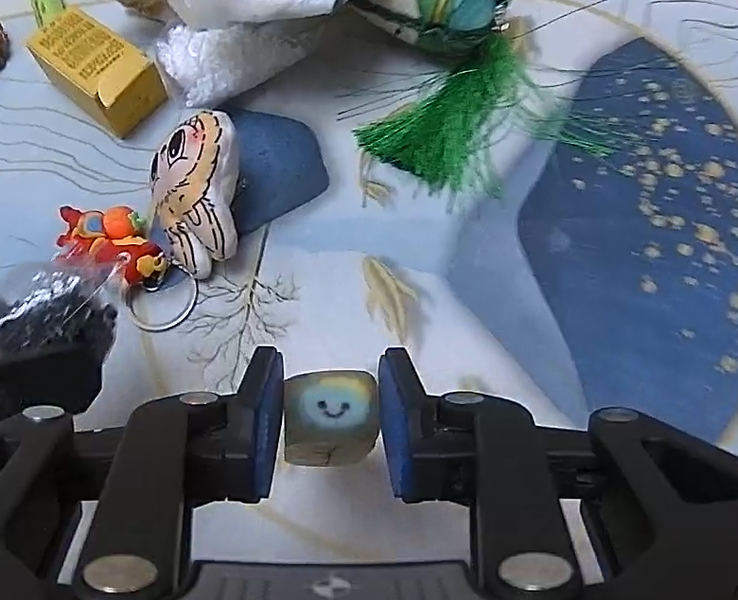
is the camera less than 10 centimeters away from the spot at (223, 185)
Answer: No
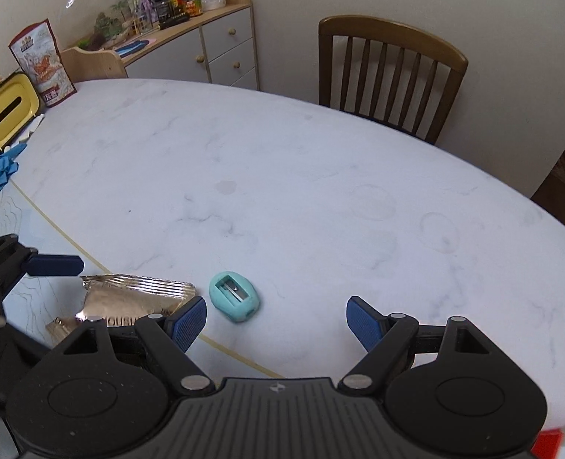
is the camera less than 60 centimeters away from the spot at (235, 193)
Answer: Yes
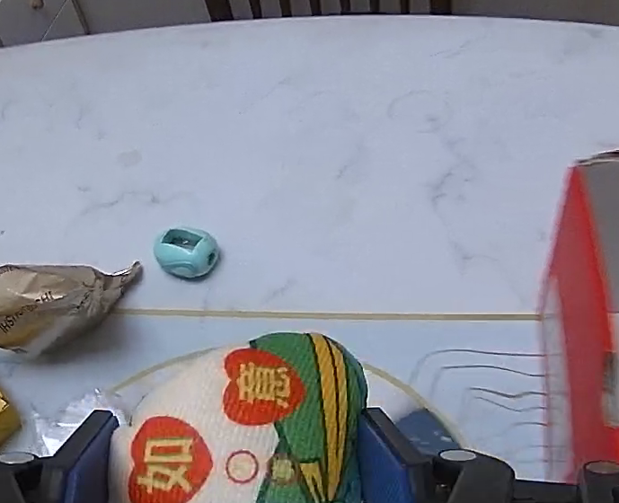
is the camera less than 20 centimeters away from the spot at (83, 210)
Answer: No
